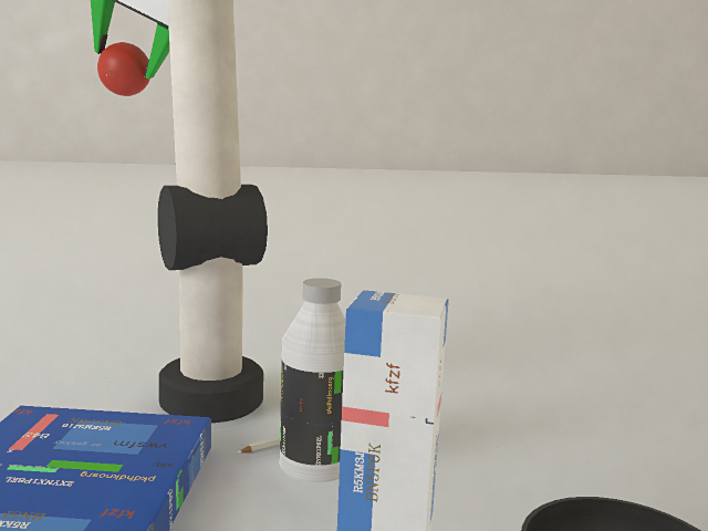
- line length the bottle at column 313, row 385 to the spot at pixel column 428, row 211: 154.3 cm
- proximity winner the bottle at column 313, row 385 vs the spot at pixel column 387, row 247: the bottle at column 313, row 385
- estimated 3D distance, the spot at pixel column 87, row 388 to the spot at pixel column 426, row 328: 49.8 cm
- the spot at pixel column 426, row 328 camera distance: 33.2 cm
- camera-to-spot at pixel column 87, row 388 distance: 71.3 cm
